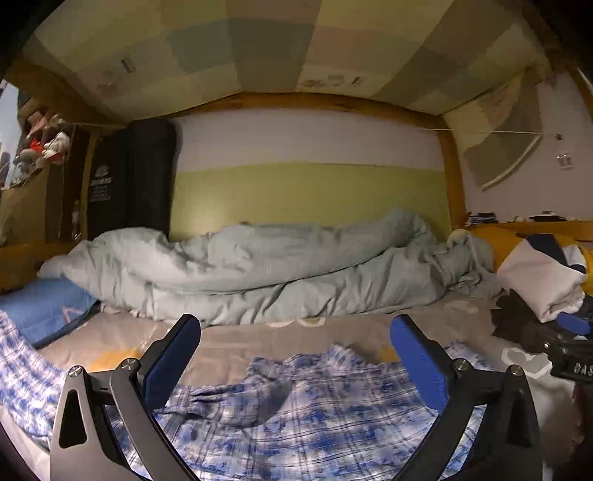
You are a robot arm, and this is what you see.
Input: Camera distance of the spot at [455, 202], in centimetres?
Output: about 108.1 centimetres
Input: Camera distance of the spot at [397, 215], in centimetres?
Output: about 85.4 centimetres
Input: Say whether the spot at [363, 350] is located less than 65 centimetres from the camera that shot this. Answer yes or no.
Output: yes
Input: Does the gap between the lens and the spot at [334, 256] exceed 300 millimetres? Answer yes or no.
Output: yes
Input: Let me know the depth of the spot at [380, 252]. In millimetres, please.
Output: about 711 millimetres
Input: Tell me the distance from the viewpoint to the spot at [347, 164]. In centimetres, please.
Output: about 102.0 centimetres
